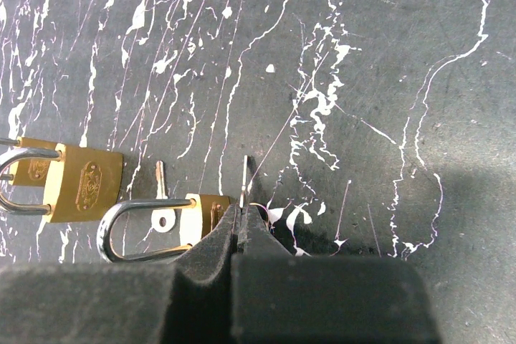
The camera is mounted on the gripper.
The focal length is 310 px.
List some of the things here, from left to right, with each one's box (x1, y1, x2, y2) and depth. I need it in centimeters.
brass padlock: [96, 194, 230, 262]; 14.3 cm
silver key: [151, 161, 176, 233]; 18.8 cm

